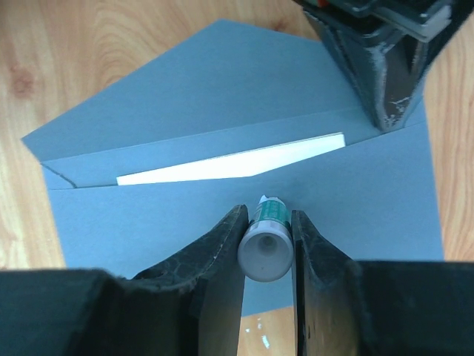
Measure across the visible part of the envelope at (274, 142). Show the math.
Physical span ≈ 22.3 cm
Opposite edges: (36, 156), (428, 134)
Apparent span = √((428 - 36)² + (156 - 134)²) = 393 px
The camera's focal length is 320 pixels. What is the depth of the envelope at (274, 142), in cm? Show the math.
Distance = focal length × physical span / apparent span = 320 × 22.3 / 393 = 18.2 cm
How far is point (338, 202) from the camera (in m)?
0.190
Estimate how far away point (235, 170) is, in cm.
18.3
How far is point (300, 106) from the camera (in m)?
0.184
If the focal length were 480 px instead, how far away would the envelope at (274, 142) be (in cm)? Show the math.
Distance = focal length × physical span / apparent span = 480 × 22.3 / 393 = 27.2 cm
